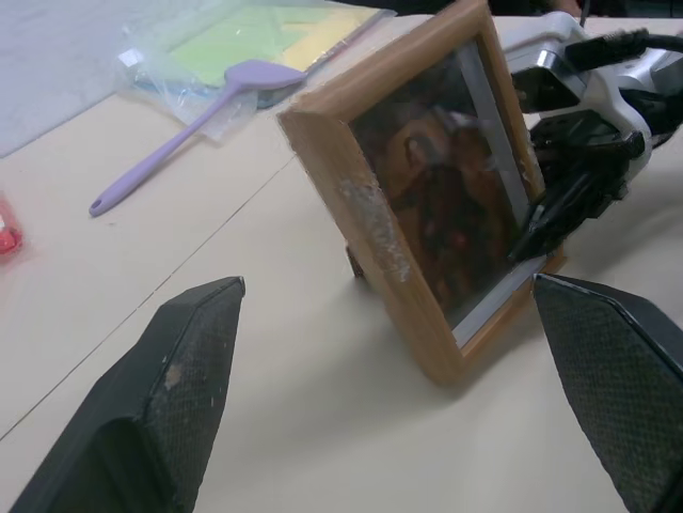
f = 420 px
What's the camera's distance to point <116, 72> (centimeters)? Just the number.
60.7
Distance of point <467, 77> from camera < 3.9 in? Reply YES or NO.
NO
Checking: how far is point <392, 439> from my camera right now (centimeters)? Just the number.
22.1
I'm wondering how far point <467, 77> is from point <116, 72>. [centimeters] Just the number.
58.8
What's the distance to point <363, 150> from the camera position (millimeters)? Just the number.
182
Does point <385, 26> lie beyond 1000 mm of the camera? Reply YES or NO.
NO
